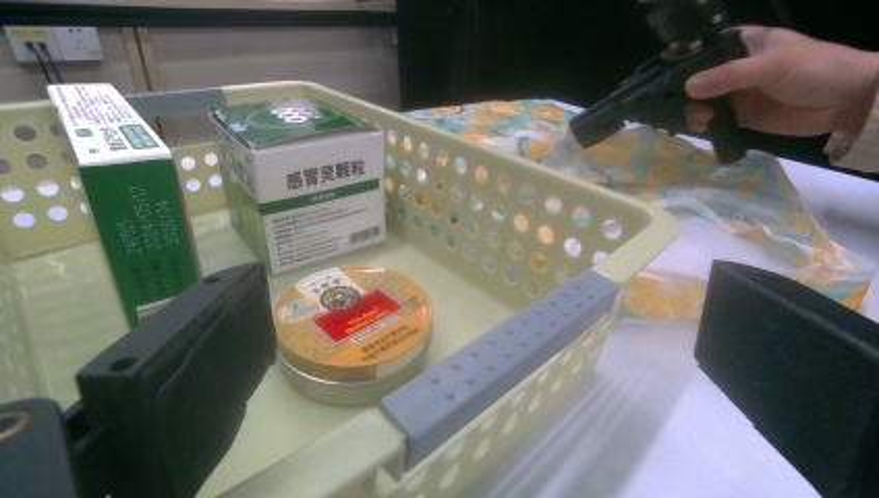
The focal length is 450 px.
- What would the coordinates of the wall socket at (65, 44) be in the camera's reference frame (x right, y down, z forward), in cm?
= (-94.3, -51.5, 112.4)
